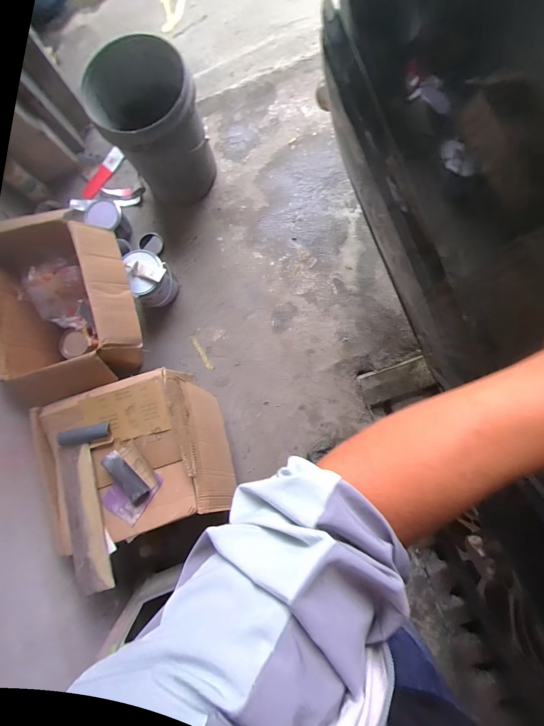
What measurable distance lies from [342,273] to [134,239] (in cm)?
81.3

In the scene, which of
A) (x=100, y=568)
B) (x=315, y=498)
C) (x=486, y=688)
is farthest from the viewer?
(x=486, y=688)

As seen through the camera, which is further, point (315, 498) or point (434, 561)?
point (434, 561)

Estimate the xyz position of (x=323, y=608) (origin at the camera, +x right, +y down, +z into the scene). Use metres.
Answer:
(0.028, 0.132, 0.177)

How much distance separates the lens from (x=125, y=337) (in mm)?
926

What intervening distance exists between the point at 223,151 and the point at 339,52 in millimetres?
907

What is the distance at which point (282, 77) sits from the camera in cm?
128.0

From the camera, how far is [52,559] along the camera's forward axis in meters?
0.858

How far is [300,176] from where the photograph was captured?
1260mm

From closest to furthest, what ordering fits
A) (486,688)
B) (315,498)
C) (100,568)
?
(315,498) < (100,568) < (486,688)

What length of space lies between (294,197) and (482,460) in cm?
125.2

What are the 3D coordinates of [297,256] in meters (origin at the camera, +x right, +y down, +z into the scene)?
(0.093, -0.397, 1.225)

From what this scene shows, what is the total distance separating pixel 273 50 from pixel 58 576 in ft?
6.388

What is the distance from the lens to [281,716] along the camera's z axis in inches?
5.72

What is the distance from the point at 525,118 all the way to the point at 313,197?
2.896 ft

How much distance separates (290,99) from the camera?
127.5 cm

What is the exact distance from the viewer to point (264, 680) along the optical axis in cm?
15.0

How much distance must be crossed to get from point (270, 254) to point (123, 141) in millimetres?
564

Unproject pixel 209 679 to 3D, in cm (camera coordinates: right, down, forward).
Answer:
(-2.9, 14.5, 15.1)

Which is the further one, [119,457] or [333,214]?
[333,214]

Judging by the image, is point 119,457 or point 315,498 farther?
point 119,457

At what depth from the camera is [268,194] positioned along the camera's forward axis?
126.3cm

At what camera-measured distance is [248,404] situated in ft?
3.884
